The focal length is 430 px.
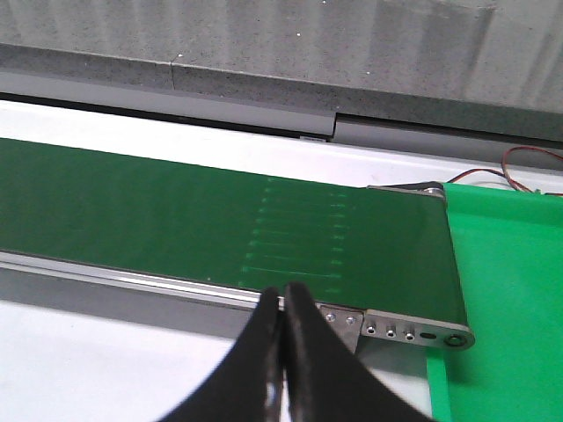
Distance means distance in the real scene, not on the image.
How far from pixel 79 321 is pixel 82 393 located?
7.0cm

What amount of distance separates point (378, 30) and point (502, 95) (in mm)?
257

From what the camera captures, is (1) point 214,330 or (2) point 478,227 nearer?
(1) point 214,330

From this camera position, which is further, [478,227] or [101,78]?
[101,78]

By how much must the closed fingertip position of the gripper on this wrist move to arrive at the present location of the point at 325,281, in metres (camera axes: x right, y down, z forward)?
(0.035, 0.034, 0.237)

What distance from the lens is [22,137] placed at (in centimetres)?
60.7

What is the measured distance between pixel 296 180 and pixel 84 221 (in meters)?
0.205

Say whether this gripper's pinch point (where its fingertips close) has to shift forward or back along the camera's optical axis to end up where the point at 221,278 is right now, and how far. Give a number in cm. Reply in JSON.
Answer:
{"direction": "forward", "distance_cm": 23.3}

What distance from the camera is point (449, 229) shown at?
40.7 centimetres

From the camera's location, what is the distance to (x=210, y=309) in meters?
0.415

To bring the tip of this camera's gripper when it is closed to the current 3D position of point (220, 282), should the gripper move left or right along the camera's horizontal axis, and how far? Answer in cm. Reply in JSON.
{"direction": "left", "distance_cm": 5.0}

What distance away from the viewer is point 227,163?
0.586 meters

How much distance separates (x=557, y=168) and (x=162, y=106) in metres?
0.568

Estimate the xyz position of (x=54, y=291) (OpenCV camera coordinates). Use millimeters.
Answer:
(-216, 87, 421)

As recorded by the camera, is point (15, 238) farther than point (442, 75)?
No

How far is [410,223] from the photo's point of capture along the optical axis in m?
0.409

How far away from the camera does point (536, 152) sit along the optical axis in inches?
23.65

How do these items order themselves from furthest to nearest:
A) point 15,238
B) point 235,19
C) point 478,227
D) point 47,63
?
1. point 235,19
2. point 47,63
3. point 478,227
4. point 15,238

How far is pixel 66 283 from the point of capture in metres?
0.428

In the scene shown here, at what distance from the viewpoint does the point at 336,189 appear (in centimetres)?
44.2

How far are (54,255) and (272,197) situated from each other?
7.72 inches

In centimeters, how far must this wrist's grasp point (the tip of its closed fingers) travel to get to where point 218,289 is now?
23.8

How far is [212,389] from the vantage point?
69 millimetres

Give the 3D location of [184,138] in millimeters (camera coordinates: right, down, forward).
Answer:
(-136, -90, 625)

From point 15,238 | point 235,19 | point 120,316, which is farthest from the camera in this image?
point 235,19

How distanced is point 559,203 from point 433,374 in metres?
0.291

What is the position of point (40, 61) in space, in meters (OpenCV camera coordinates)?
(-0.328, -0.193, 0.603)
